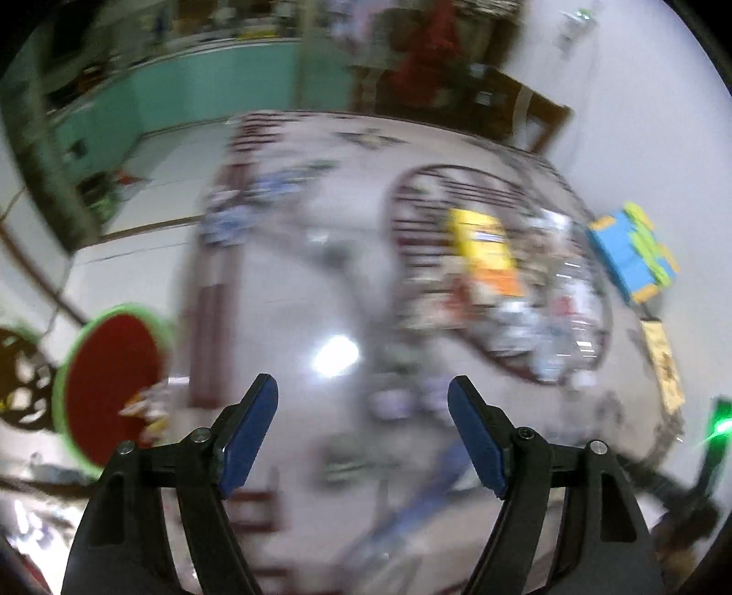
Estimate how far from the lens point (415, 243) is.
Its depth is about 0.338 metres.

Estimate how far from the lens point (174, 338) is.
Its depth is about 0.225 metres.

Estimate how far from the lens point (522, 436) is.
Its depth is about 0.067 metres.

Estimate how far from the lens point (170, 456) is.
Its depth is about 0.061 metres.

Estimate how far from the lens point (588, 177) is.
Its depth is about 0.554 metres.

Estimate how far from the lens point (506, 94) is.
Its depth is about 0.712 metres.

